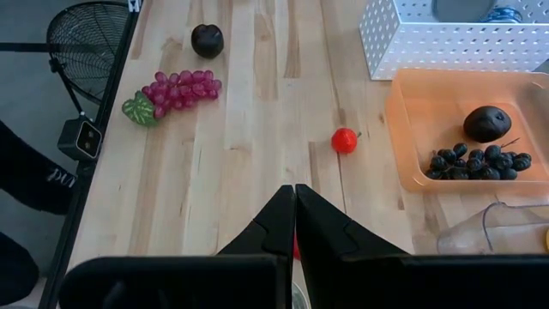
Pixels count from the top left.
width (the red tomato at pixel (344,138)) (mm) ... 37
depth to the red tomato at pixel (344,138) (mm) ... 407
